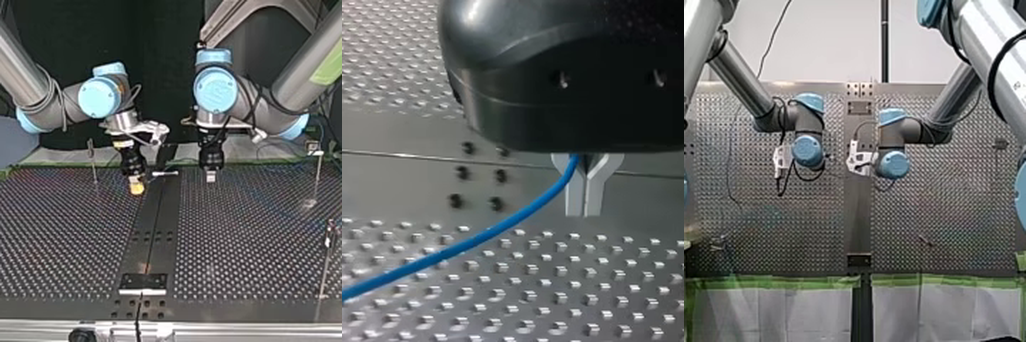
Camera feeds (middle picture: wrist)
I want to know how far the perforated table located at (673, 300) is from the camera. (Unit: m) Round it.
Roughly 0.28 meters from the viewpoint.
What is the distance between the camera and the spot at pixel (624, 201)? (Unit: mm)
Somewhere near 335 millimeters.
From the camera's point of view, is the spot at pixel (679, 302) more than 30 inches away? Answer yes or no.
no
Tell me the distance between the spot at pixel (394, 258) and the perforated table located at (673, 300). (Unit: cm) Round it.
The distance is about 19 centimeters.
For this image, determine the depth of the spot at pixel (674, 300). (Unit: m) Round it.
Estimated at 0.28 meters.
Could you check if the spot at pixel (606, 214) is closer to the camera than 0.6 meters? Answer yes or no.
yes
